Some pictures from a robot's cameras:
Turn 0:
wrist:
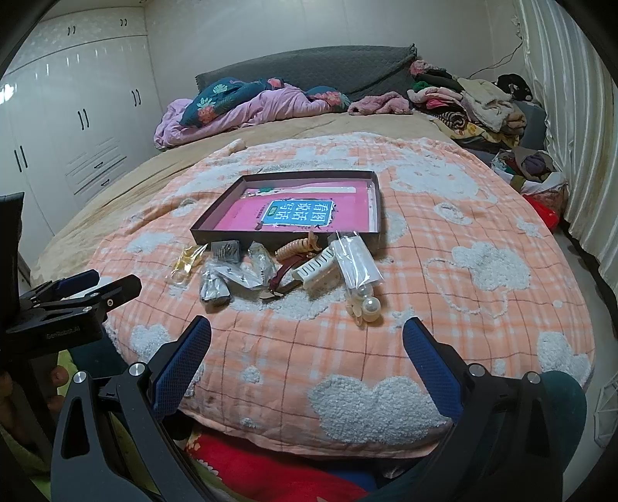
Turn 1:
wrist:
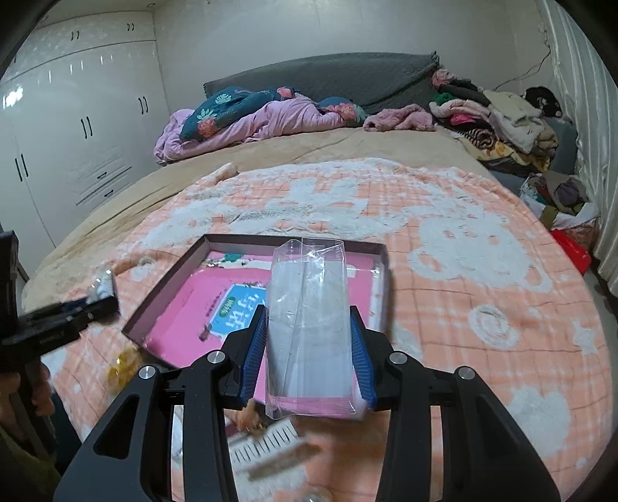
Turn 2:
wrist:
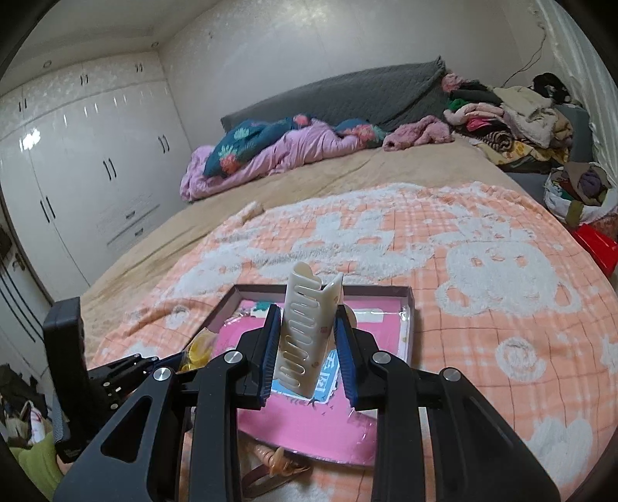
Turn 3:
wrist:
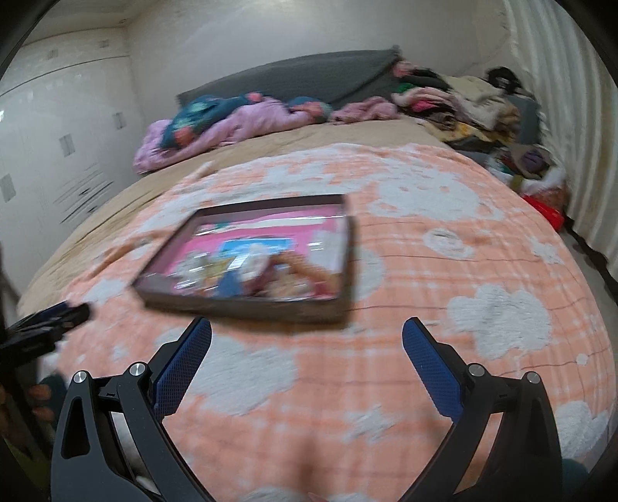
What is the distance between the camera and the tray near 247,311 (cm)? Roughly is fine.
In this image, the depth of the tray near 247,311 is roughly 24 cm.

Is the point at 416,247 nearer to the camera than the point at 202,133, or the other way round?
Looking at the point at 202,133 and the point at 416,247, the camera sits closer to the point at 416,247.

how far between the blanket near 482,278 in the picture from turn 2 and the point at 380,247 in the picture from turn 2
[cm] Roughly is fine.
From the blanket near 482,278 in the picture from turn 2 to the point at 380,247 in the picture from turn 2 it is 21 cm.

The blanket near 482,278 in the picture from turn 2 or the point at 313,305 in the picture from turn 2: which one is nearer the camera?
Between the blanket near 482,278 in the picture from turn 2 and the point at 313,305 in the picture from turn 2, the lens is nearest to the point at 313,305 in the picture from turn 2.

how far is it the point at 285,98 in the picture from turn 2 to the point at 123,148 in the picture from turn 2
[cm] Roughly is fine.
The point at 123,148 in the picture from turn 2 lies at a distance from the point at 285,98 in the picture from turn 2 of about 174 cm.

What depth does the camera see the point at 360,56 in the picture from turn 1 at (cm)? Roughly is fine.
The z-distance from the camera to the point at 360,56 in the picture from turn 1 is 142 cm.

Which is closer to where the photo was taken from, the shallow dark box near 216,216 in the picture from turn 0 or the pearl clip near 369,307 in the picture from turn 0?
Of the two, the shallow dark box near 216,216 in the picture from turn 0 and the pearl clip near 369,307 in the picture from turn 0, the one nearest the camera is the pearl clip.

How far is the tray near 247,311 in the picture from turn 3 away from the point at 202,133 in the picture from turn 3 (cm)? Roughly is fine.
distance from the tray near 247,311 in the picture from turn 3 to the point at 202,133 in the picture from turn 3 is roughly 156 cm

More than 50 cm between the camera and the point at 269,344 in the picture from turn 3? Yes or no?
no

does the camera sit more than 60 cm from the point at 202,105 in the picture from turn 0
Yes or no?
yes

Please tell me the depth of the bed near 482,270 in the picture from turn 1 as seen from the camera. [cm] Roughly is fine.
The distance from the camera to the bed near 482,270 in the picture from turn 1 comes out to 28 cm.

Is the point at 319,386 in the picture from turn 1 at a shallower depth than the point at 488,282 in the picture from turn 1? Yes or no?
yes

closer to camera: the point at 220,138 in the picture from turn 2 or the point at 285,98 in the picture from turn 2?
In the comparison between the point at 220,138 in the picture from turn 2 and the point at 285,98 in the picture from turn 2, the closer to the camera is the point at 285,98 in the picture from turn 2.

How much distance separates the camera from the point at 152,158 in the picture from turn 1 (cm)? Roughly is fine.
The camera is separated from the point at 152,158 in the picture from turn 1 by 212 cm.

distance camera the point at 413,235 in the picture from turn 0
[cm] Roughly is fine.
From the look of it, the point at 413,235 in the picture from turn 0 is 34 cm from the camera.

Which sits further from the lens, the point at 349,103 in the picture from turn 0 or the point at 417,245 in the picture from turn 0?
Of the pair the point at 417,245 in the picture from turn 0 and the point at 349,103 in the picture from turn 0, the one farther out is the point at 349,103 in the picture from turn 0.

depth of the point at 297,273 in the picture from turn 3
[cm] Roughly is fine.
Seen from the camera, the point at 297,273 in the picture from turn 3 lies at a depth of 26 cm.

